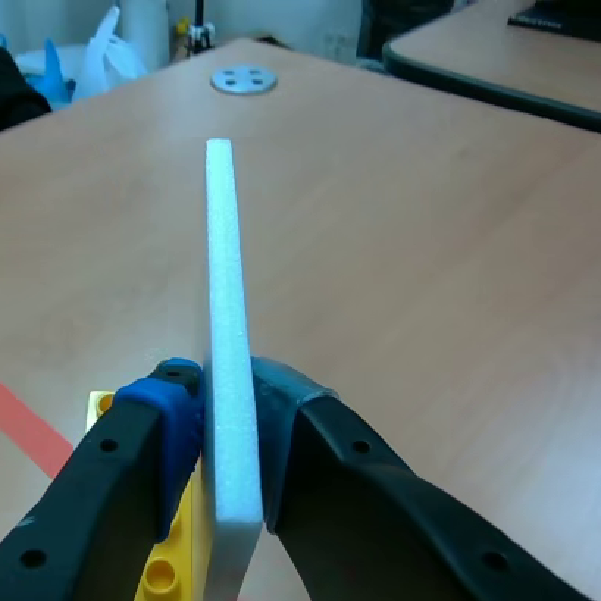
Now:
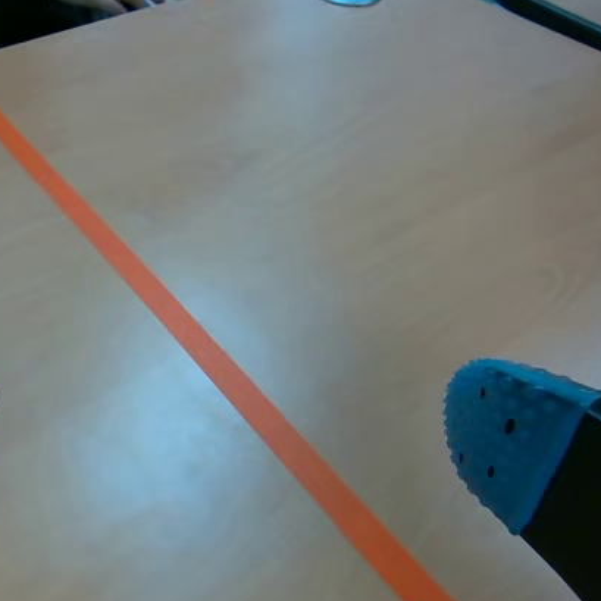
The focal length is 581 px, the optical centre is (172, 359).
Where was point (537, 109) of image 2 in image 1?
[469, 175]
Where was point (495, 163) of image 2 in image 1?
[447, 241]
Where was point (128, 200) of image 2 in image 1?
[33, 353]
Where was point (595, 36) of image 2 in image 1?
[494, 94]
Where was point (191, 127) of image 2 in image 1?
[99, 248]
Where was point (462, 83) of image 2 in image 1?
[385, 157]
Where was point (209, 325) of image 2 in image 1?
hidden
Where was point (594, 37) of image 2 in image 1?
[493, 96]
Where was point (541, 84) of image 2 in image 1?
[465, 149]
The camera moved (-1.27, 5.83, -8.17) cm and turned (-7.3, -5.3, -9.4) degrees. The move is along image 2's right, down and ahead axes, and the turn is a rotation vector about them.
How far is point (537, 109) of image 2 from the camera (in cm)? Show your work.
Match in image 1: (469, 175)
Lens distortion: small
Without the rotation = (469, 175) rotated by (7.3, 5.3, 9.4) degrees = (592, 139)
Shift in x = 592 - 537 = 55 px
Pixels from centre = 592 - 172 = 420 px
Depth = (focal length * move right - pixels from centre * move ahead) / shift = (581 * (-1.27) - 420 * (-8.17)) / 55 = (-737.87 - (-3431.4)) / 55 = 2693.53 / 55 = 49.0 cm
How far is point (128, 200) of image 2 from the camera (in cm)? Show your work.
Match in image 1: (33, 353)
Lens distortion: small
Without the rotation = (33, 353) rotated by (7.3, 5.3, 9.4) degrees = (96, 261)
Shift in y = 261 - 200 = 61 px
Pixels from centre = 261 - 359 = -98 px
Depth = (focal length * move down - pixels from centre * move ahead) / shift = (581 * 5.83 - (-98) * (-8.17)) / 61 = (3387.23 - 800.66) / 61 = 2586.57 / 61 = 42.4 cm
